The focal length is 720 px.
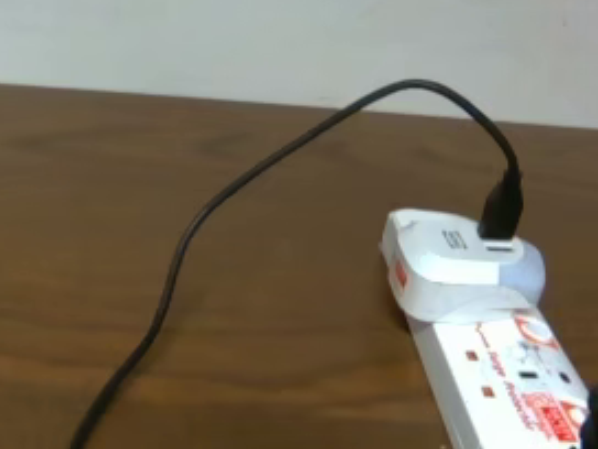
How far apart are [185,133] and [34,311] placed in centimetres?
23.0

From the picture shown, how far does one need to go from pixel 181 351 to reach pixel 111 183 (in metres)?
0.168

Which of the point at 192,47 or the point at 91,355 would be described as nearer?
the point at 91,355

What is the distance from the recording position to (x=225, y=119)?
22.77 inches

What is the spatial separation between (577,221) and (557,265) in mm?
63

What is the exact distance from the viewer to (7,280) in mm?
370

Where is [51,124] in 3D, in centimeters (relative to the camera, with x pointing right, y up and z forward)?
(-19.2, 7.8, 53.3)

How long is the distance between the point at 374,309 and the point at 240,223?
0.342 ft

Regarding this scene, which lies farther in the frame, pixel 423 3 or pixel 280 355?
pixel 423 3

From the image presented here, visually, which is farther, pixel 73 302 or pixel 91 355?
pixel 73 302

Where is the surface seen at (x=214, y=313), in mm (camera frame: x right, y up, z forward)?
(-45, -46, 373)

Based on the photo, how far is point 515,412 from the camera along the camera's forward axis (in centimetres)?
30.9

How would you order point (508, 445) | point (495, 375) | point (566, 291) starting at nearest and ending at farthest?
point (508, 445)
point (495, 375)
point (566, 291)

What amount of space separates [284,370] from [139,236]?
0.132 m

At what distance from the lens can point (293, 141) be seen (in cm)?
51.7

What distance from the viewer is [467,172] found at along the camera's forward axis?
1.797 feet

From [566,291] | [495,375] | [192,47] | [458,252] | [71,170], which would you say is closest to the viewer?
[495,375]

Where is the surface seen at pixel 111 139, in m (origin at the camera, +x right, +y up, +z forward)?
(-0.142, 0.064, 0.523)

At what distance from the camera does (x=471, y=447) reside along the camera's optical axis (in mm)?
305

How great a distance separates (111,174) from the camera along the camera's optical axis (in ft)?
1.570

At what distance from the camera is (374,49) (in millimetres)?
617

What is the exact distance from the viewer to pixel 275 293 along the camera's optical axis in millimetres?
395

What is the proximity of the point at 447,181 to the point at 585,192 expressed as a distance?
10.0cm
